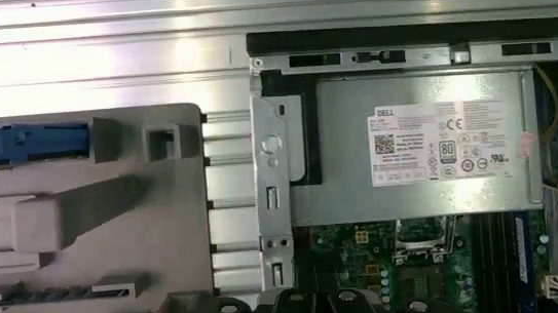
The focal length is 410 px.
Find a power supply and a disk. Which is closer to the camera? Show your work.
Power supply: pixel (414, 145), depth ≈ 21.9 cm
Disk: pixel (24, 143), depth ≈ 24.5 cm
Depths: 21.9 < 24.5
Closer to the camera: power supply
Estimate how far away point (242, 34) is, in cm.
37.9
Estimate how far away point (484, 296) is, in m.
0.35
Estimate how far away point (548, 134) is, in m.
0.33
